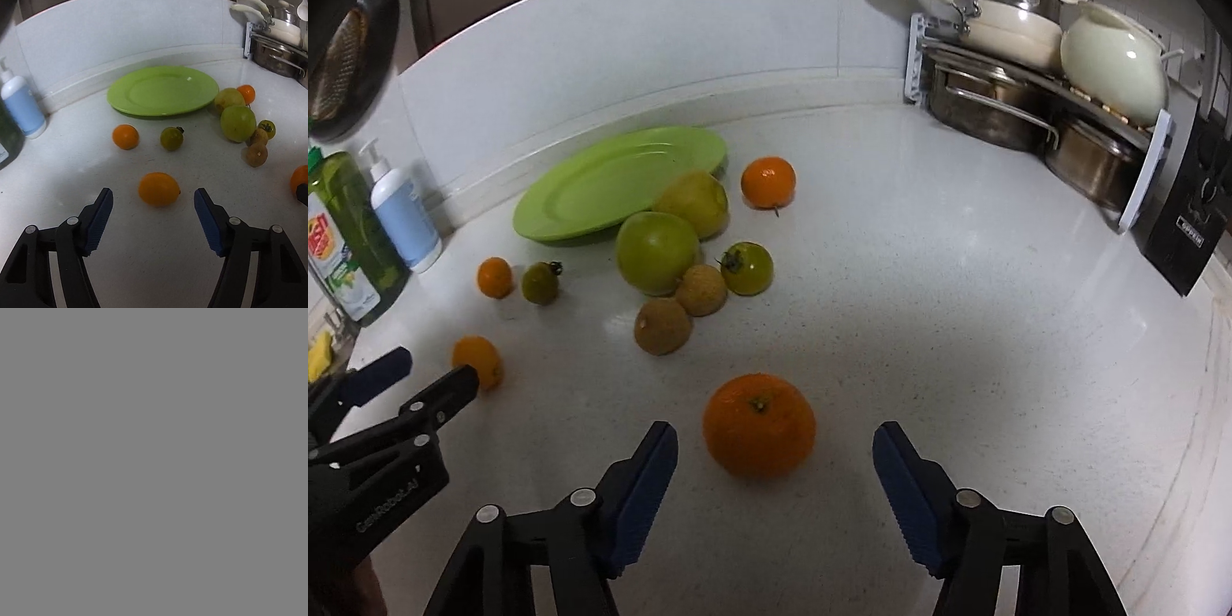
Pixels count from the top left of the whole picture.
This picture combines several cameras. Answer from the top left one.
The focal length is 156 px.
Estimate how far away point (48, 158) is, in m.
0.212
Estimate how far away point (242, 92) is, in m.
0.230
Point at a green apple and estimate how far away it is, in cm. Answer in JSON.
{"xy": [238, 123], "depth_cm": 16.4}
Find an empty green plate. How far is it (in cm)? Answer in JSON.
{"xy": [163, 90], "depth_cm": 29.6}
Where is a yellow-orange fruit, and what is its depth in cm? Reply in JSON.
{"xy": [159, 189], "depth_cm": 13.1}
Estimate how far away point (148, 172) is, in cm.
17.7
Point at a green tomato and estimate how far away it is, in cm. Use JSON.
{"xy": [171, 138], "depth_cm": 18.1}
